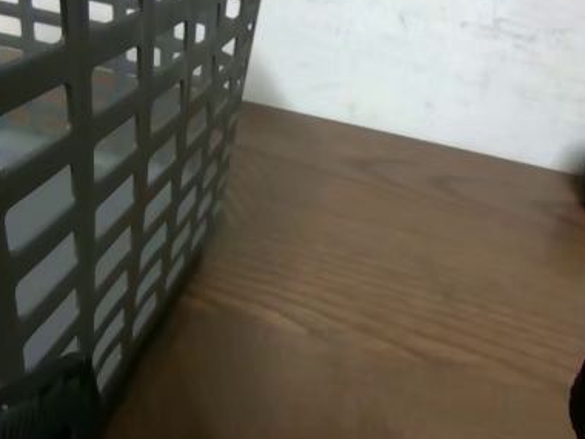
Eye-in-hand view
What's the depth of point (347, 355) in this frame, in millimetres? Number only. 317
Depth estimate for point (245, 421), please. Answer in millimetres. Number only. 272
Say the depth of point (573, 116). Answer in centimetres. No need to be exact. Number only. 54
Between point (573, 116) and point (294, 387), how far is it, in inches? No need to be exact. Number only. 18
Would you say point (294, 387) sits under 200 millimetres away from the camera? No.
